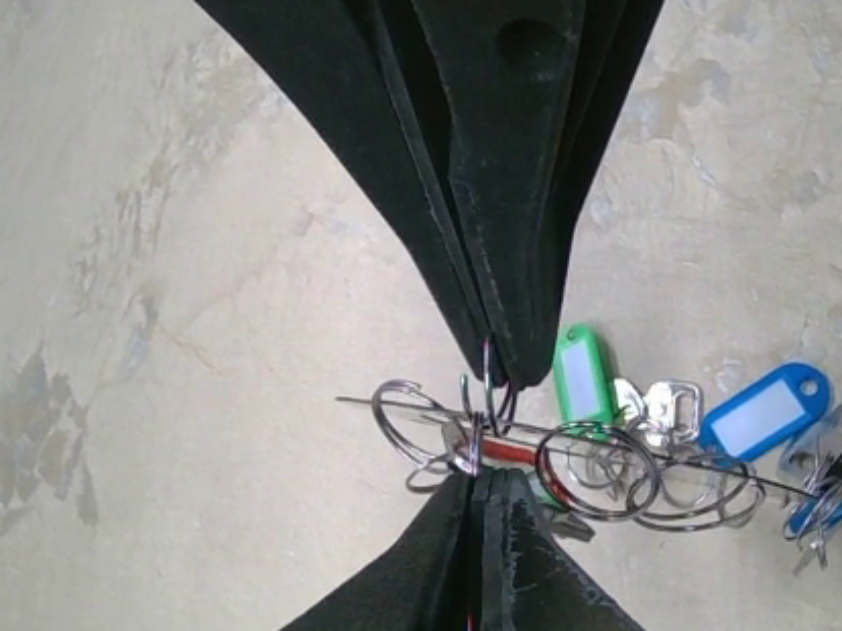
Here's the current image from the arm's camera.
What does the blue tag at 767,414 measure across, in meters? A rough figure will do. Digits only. 0.02
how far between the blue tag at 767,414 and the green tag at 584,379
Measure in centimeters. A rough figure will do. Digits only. 7
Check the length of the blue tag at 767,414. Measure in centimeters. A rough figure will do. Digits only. 5
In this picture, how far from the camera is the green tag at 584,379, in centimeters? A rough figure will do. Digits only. 33
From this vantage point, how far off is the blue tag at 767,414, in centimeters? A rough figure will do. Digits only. 30
